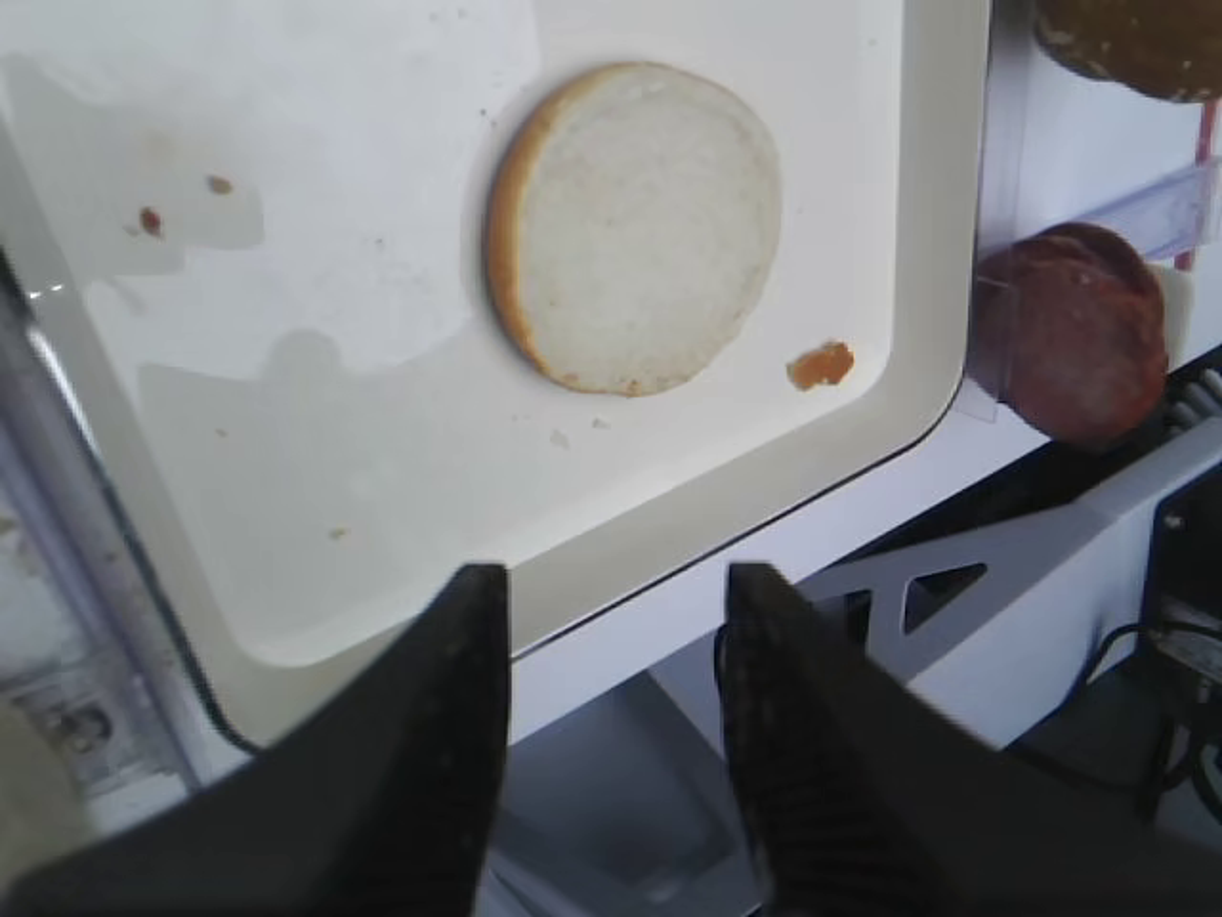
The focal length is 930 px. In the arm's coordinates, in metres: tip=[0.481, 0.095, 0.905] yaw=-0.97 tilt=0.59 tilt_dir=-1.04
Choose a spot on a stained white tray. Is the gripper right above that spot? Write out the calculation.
Stained white tray: pixel (346, 383)
Spot straight below the gripper: (310, 356)
Offset right in the picture: about 0.008 m
Offset up in the picture: about -0.008 m
Picture right, in the arm's axes = (cos(yaw), sin(yaw)) = (cos(-0.97), sin(-0.97)) = (0.565, -0.825)
Picture up, in the arm's axes = (-sin(yaw), cos(yaw)) = (0.825, 0.565)
Move = offset right * picture right + offset up * picture up = 0.008 * (0.565, -0.825) + (-0.008) * (0.825, 0.565) = (-0.002, -0.011) m
Goal = tip + move = (0.481, 0.095) + (-0.002, -0.011) = (0.479, 0.084) m
Length of the move = sqrt((-0.002)^2 + (-0.011)^2) = 0.011 m
Lined up (within 0.02 m)? 0.011 < 0.02, so yes
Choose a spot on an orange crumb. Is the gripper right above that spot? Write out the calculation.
Orange crumb: pixel (821, 365)
Spot straight below the gripper: (310, 356)
Offset right in the picture: about 0.164 m
Offset up in the picture: about -0.036 m
Picture right, in the arm's axes = (cos(yaw), sin(yaw)) = (cos(-0.97), sin(-0.97)) = (0.565, -0.825)
Picture up, in the arm's axes = (-sin(yaw), cos(yaw)) = (0.825, 0.565)
Move = offset right * picture right + offset up * picture up = 0.164 * (0.565, -0.825) + (-0.036) * (0.825, 0.565) = (0.063, -0.156) m
Goal = tip + move = (0.481, 0.095) + (0.063, -0.156) = (0.544, -0.061) m
Length of the move = sqrt(0.063^2 + (-0.156)^2) = 0.168 m
Lined up (within 0.02 m)? 0.168 >= 0.02, so no
